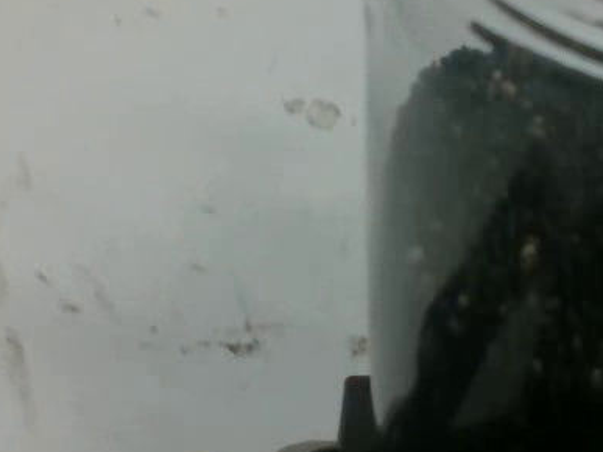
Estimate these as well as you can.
- Give me the range from the camera to the spot at (218, 268). (in cm) Tell me briefly.
- 29.3cm, roughly.
- Estimate the distance from the camera to the spot at (373, 41). (in cm) Tell me briefly.
- 34.8cm from the camera.
- depth of the spot at (159, 373)
(in cm) Tell me briefly.
- Roughly 27.2cm from the viewpoint.
- Tell me the distance from the camera to the spot at (172, 178). (in cm) Tell me briefly.
- Depth: 31.6cm.
- what is distance of the spot at (126, 183) to the camera
(in cm) Tell me briefly.
- Close to 31.6cm.
